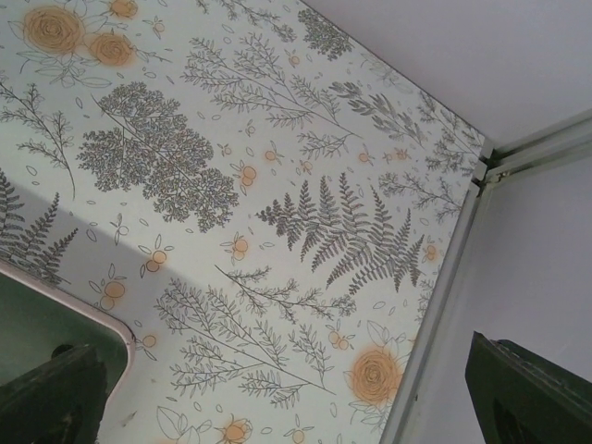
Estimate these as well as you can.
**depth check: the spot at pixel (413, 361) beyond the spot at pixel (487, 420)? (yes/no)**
Yes

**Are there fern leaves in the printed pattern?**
Yes, the pattern includes fern leaves.

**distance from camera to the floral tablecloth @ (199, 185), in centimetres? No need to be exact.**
30 cm

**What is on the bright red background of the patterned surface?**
The background is white, not red; it has printed plants and flowers.

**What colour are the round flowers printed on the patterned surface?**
Orange

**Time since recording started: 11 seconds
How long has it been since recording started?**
11 seconds

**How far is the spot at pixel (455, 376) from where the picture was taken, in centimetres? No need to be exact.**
34 cm

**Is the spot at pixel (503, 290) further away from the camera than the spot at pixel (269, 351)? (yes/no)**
Yes

